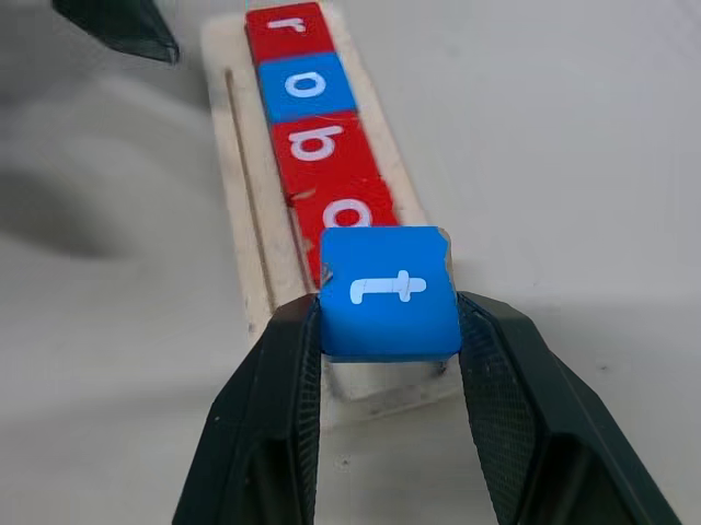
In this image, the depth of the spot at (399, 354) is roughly 0.091 metres.
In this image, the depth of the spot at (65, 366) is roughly 0.114 metres.
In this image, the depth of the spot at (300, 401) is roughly 0.065 metres.
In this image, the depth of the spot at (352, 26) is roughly 0.169 metres.
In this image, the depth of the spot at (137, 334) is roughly 0.119 metres.
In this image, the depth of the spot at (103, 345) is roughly 0.117 metres.
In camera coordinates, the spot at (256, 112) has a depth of 0.150 metres.
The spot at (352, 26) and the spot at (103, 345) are 0.143 metres apart.
